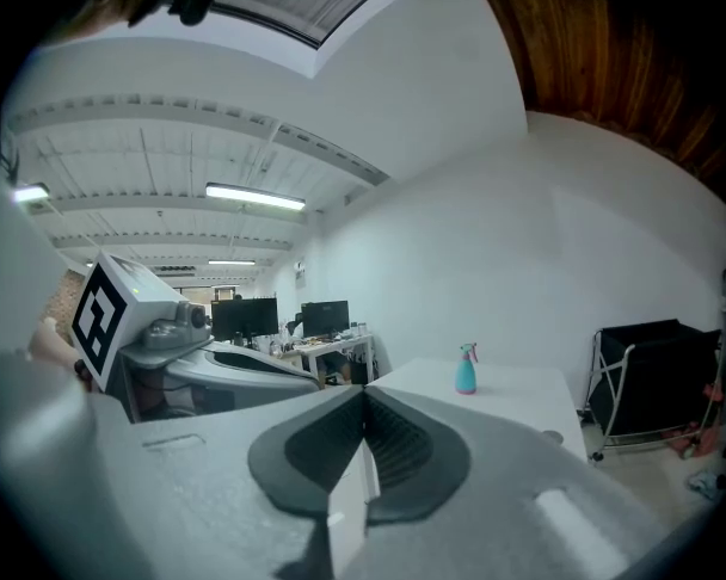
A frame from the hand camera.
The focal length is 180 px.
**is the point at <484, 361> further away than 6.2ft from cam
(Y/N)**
N

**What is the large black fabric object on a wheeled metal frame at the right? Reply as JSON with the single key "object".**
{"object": "laundry cart"}

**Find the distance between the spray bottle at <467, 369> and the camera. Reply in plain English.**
Estimated at 1.8ft.

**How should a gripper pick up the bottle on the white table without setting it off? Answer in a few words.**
Grip its body, avoiding the trigger.

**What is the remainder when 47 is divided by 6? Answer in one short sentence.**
The remainder is 5.

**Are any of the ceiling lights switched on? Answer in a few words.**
Yes, they are lit.

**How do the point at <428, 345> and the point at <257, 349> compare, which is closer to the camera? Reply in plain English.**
Closer: the point at <257, 349>

